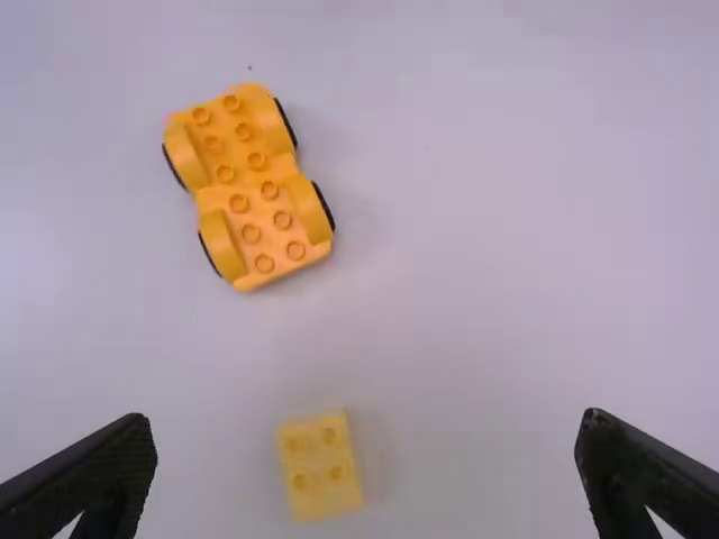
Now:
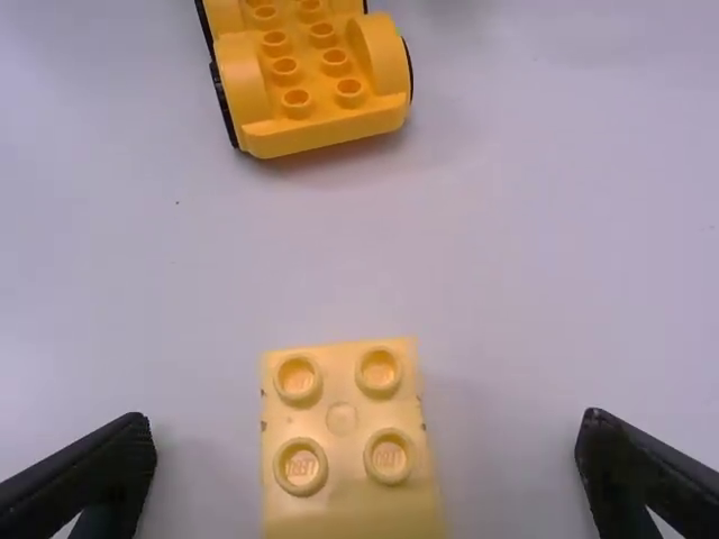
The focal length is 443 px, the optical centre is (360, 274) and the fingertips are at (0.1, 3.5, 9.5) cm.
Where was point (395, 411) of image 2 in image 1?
[338, 454]
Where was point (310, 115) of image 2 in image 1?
[273, 269]
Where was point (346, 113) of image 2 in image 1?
[295, 264]
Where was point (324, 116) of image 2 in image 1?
[281, 268]
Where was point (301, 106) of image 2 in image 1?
[267, 268]
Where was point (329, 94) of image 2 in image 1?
[283, 253]
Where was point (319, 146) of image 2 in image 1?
[281, 277]
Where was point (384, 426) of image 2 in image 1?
[334, 462]
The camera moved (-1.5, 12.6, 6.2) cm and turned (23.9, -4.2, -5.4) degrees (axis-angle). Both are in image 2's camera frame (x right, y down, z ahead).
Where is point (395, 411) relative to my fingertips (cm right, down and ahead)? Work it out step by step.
In image 1: (338, 454)
Lens distortion: small
With the camera's turn undone = (338, 454) rotated by (-23.9, 4.2, 5.4) degrees = (336, 729)
Shift in y = 729 - 411 = 318 px
Pixels from centre = 729 - 274 = 455 px
Depth = (focal length · move down - pixels from centre · move ahead) / shift = (443 · 12.6 - 455 · 6.2) / 318 = (5581.8 - 2821) / 318 = 2760.8 / 318 = 8.7 cm
Right of the camera = (x - centre x) · depth / focal length = (395 - 360) · 8.7 / 443 = 0.7 cm
Down from the camera = (y - centre y) · depth / focal length = (411 - 274) · 8.7 / 443 = 2.7 cm
From the fingertips = (right, down, depth) - fingertips = (0.7, 2.7, 8.7) - (0.1, 3.5, 9.5) = (0.6, -0.8, -0.8) cm
Would closing now pinch that exact spot? maybe
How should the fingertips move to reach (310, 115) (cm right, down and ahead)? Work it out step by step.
In image 1: (273, 269)
Lens distortion: small
With the camera's turn undone = (273, 269) rotated by (-23.9, 4.2, 5.4) degrees = (293, 455)
Shift in y = 455 - 115 = 340 px
Pixels from centre = 455 - 274 = 181 px
Depth = (focal length · move down - pixels from centre · move ahead) / shift = (443 · 12.6 - 181 · 6.2) / 340 = (5581.8 - 1122.2) / 340 = 4459.6 / 340 = 13.1 cm
Right of the camera = (x - centre x) · depth / focal length = (310 - 360) · 13.1 / 443 = -1.5 cm
Down from the camera = (y - centre y) · depth / focal length = (115 - 274) · 13.1 / 443 = -4.7 cm
From the fingertips = (right, down, depth) - fingertips = (-1.5, -4.7, 13.1) - (0.1, 3.5, 9.5) = (-1.6, -8.2, 3.6) cm
Would closing now pinch that exact spot? no
